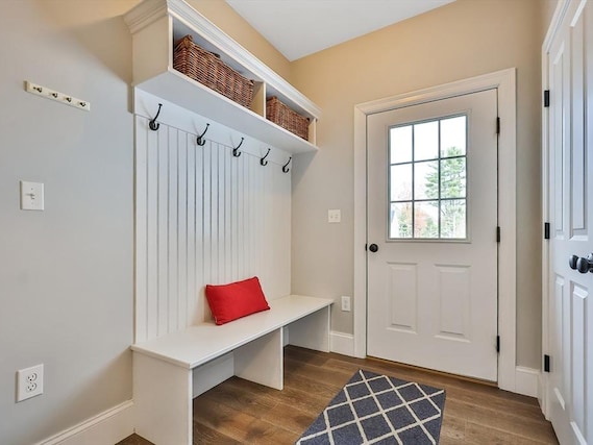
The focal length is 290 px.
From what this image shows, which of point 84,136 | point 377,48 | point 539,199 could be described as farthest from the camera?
point 377,48

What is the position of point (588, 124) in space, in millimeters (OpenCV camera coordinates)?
(1071, -359, 1032)

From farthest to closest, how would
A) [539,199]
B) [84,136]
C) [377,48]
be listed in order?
[377,48] > [539,199] > [84,136]

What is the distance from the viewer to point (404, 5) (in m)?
2.11

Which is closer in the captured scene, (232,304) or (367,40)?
(232,304)

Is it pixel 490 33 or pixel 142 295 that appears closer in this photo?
pixel 142 295

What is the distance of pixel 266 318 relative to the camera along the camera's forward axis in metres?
2.00

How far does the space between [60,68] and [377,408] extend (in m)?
2.35

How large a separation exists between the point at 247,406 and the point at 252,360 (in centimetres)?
32

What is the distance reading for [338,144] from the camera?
2520 mm

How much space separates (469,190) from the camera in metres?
1.99

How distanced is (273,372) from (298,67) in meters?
2.62

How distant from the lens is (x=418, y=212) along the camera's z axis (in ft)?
7.13

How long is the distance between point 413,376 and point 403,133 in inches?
70.8

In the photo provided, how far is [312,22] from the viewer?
230cm

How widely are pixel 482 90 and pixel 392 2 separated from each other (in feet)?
2.96

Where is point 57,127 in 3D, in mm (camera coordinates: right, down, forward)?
(-1039, -414, 1311)

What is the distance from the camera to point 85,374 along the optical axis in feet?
4.55

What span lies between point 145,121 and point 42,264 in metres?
0.85

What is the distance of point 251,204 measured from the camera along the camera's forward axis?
2.35 m

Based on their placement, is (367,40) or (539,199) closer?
(539,199)

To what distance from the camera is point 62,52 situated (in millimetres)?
1332

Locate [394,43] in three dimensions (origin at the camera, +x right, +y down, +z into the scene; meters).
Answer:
(0.78, -1.42, 2.28)
